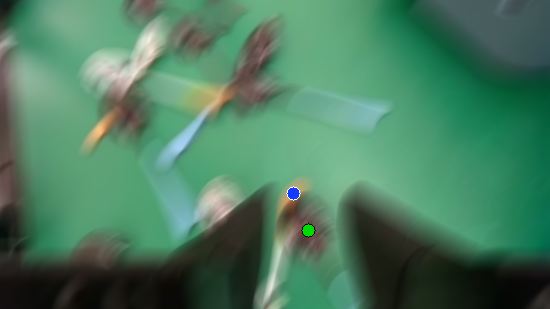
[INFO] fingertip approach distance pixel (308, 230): 4.4 in.
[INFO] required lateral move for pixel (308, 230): Right.
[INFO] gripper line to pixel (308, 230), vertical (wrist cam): Down 3.6 in.
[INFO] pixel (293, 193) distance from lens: 10.7 in.
